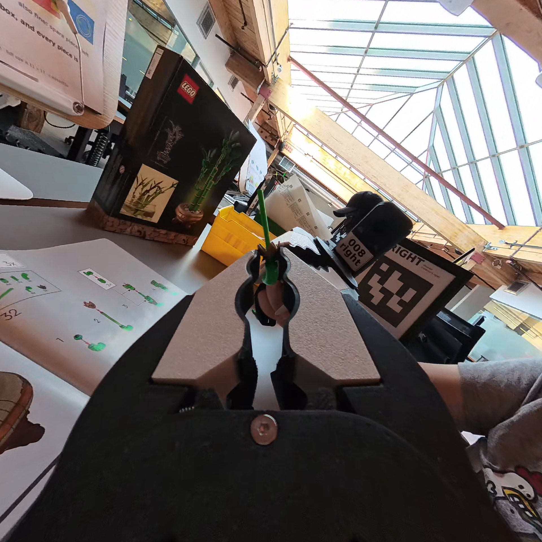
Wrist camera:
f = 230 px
### how about the open instruction booklet at (88, 293), is it farther than 600 mm from the camera
A: Yes B: No
B

### The thin green stem at (263, 214) or the surface at (399, 326), which one's closer?
A: the thin green stem at (263, 214) B: the surface at (399, 326)
A

### Say the depth of the dark set box at (176, 164).
A: 364 mm B: 584 mm
A

